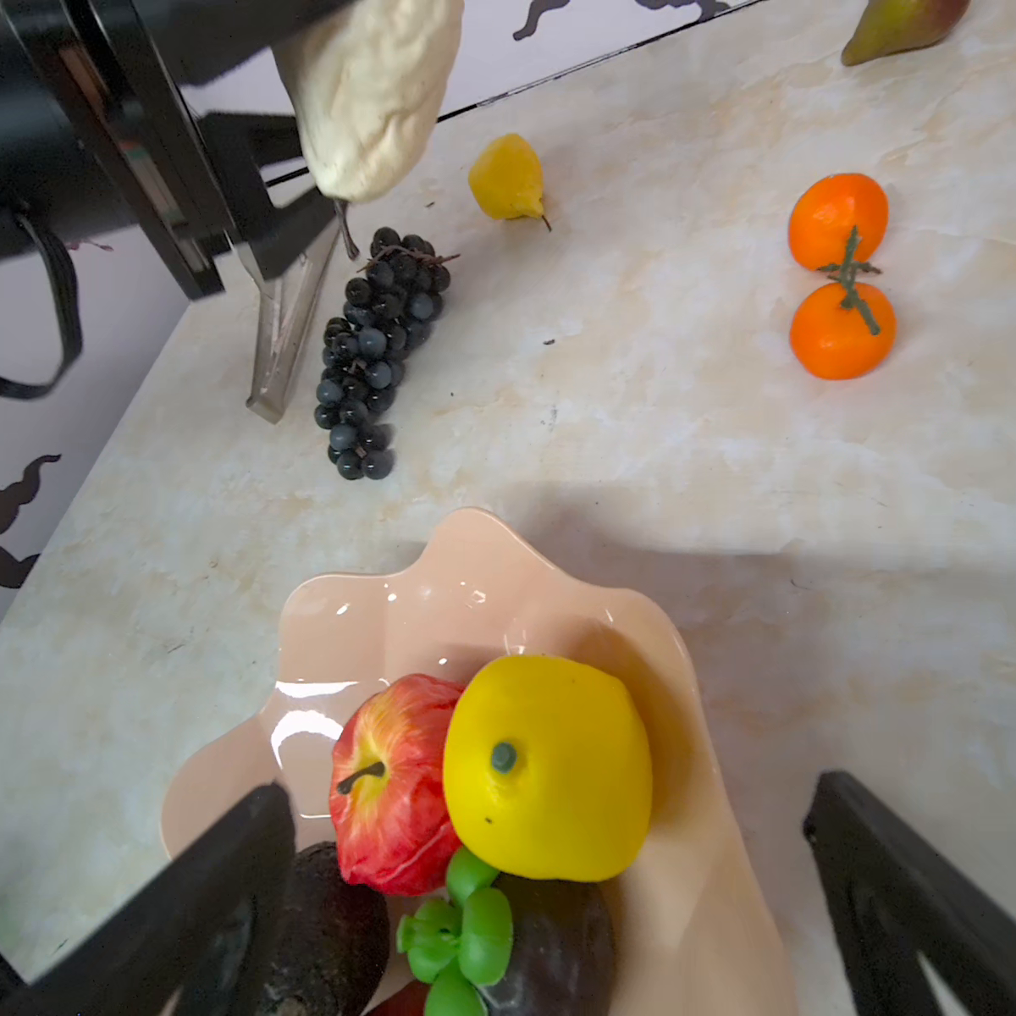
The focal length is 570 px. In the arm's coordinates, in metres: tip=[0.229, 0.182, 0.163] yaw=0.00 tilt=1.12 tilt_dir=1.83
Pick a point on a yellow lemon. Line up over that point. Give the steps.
Yellow lemon: pixel (548, 759)
Spot straight below the gripper: (704, 840)
Gap right in the image: about -0.027 m
Gap up in the image: about 0.016 m
Image right, in the arm's axes = (cos(yaw), sin(yaw)) = (cos(0.00), sin(0.00)) = (1.000, 0.000)
Image up, in the arm's axes = (-sin(yaw), cos(yaw)) = (0.000, 1.000)
Move = gap right * image right + gap up * image up = -0.027 * (1.000, 0.000) + 0.016 * (0.000, 1.000) = (-0.027, 0.016) m
Goal = tip + move = (0.229, 0.182) + (-0.027, 0.016) = (0.202, 0.198) m
Length of the move = sqrt((-0.027)^2 + 0.016^2) = 0.031 m
Lined up before the move (within 0.02 m)? 0.031 >= 0.02, so no
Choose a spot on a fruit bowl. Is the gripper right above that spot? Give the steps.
Fruit bowl: pixel (480, 601)
Spot straight below the gripper: (704, 840)
Gap right in the image: about -0.089 m
Gap up in the image: about 0.090 m
Image right, in the arm's axes = (cos(yaw), sin(yaw)) = (cos(0.00), sin(0.00)) = (1.000, 0.000)
Image up, in the arm's axes = (-sin(yaw), cos(yaw)) = (0.000, 1.000)
Move = gap right * image right + gap up * image up = -0.089 * (1.000, 0.000) + 0.090 * (0.000, 1.000) = (-0.089, 0.090) m
Goal = tip + move = (0.229, 0.182) + (-0.089, 0.090) = (0.140, 0.272) m
Length of the move = sqrt((-0.089)^2 + 0.090^2) = 0.127 m
Lined up (within 0.02 m)? 0.127 >= 0.02, so no
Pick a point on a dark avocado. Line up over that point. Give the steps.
Dark avocado: pixel (333, 950)
Spot straight below the gripper: (704, 840)
Gap right in the image: about -0.118 m
Gap up in the image: about -0.026 m
Image right, in the arm's axes = (cos(yaw), sin(yaw)) = (cos(0.00), sin(0.00)) = (1.000, 0.000)
Image up, in the arm's axes = (-sin(yaw), cos(yaw)) = (0.000, 1.000)
Move = gap right * image right + gap up * image up = -0.118 * (1.000, 0.000) + (-0.026) * (0.000, 1.000) = (-0.118, -0.026) m
Goal = tip + move = (0.229, 0.182) + (-0.118, -0.026) = (0.111, 0.156) m
Length of the move = sqrt((-0.118)^2 + (-0.026)^2) = 0.121 m
Lined up before the move (within 0.02 m)? 0.121 >= 0.02, so no
